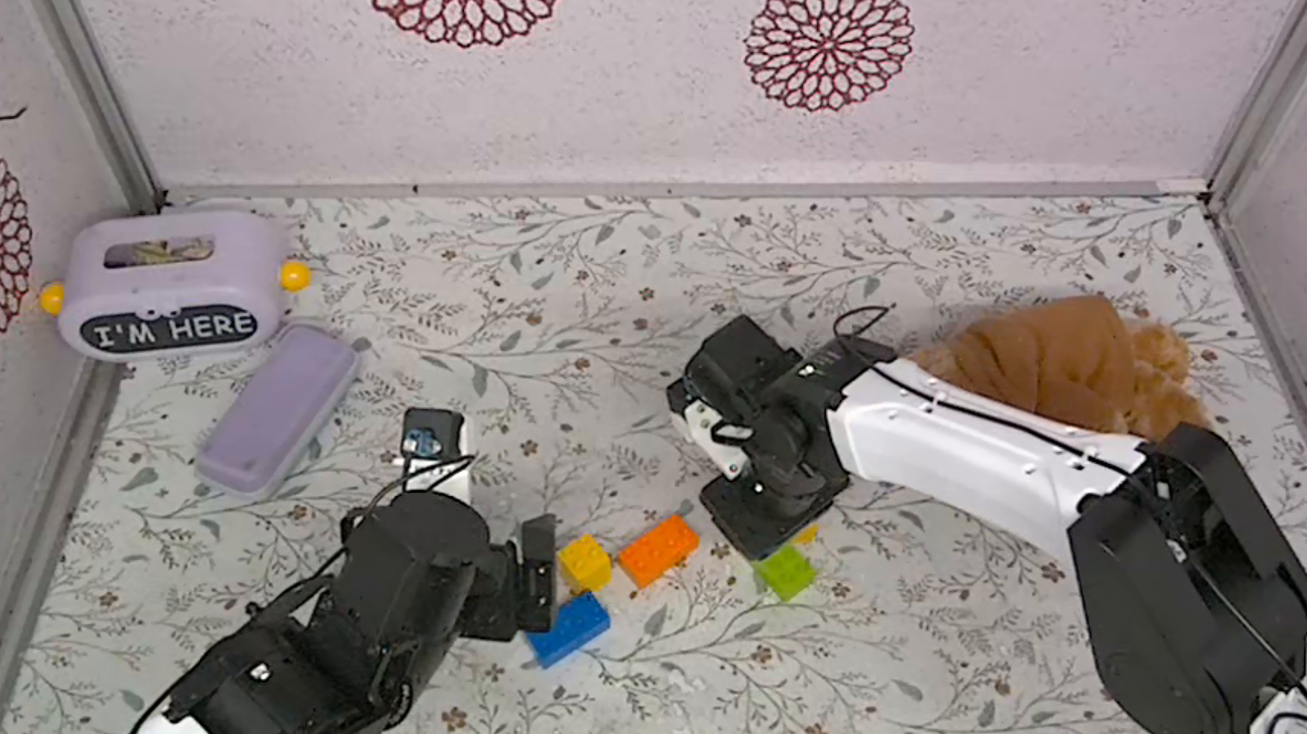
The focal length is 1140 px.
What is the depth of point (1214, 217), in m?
1.271
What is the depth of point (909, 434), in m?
0.630
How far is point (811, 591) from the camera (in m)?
0.947
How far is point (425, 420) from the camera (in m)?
0.683
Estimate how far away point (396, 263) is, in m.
1.181
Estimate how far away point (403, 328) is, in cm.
112.2
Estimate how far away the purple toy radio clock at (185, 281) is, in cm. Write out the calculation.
Real size ≈ 23.0 cm
Edges: (60, 281), (310, 281)
Apparent size = 310 - 60 = 250 px
Distance = focal length * real size / apparent size = 1140 * 23.0 / 250 = 104.9 cm
